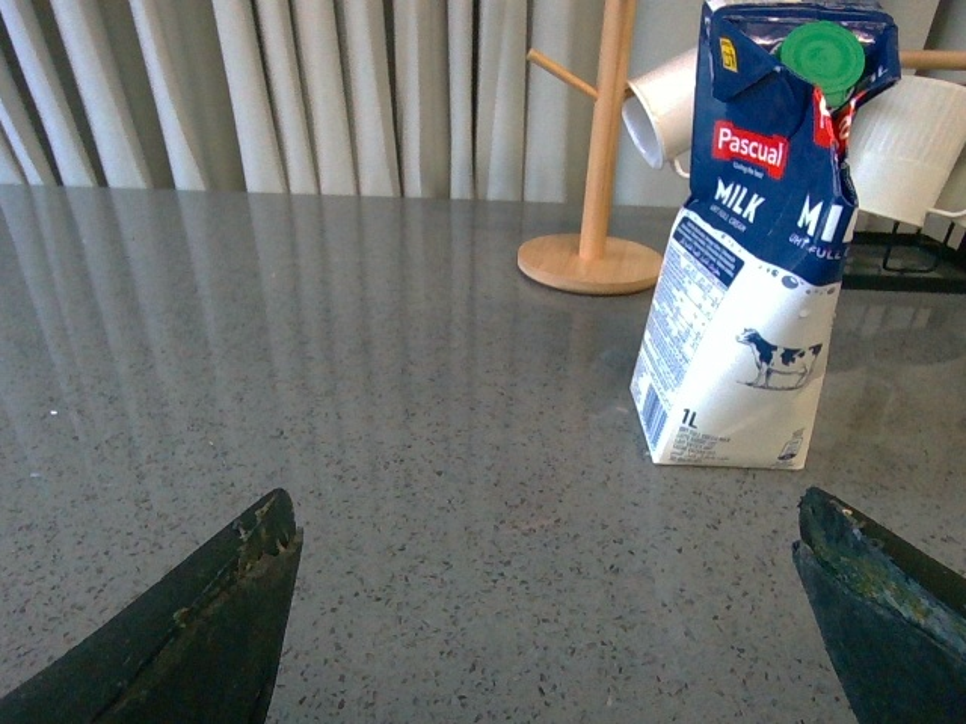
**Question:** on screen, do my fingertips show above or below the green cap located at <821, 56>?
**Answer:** below

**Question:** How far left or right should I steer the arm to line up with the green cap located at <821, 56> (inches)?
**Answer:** 4 right

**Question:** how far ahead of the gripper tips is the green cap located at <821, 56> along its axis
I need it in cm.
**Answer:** 16

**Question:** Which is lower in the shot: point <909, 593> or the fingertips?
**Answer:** point <909, 593>

